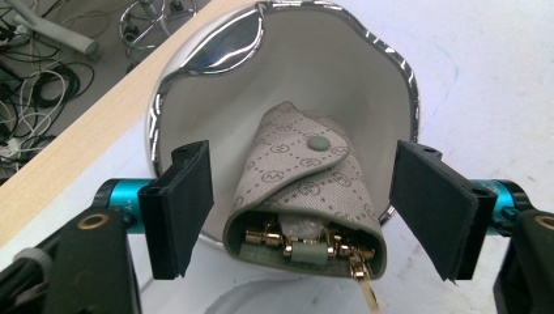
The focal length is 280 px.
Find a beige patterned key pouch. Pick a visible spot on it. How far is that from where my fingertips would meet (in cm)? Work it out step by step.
Where the fingertips would meet: at (301, 175), depth: about 11.4 cm
Beige patterned key pouch: at (302, 226), depth: about 10.3 cm
Forward = object depth - fingertip depth = 10.3 - 11.4 = -1.1 cm
Right of the fingertips: about 0.0 cm
Down from the fingertips: about 1.8 cm
Total distance = sqrt(forward^2 + right^2 + down^2) = sqrt((-1.1)^2 + 0.0^2 + 1.8^2) = 2.1 cm
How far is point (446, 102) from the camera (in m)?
0.22
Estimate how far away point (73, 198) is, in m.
0.23
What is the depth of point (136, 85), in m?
0.30
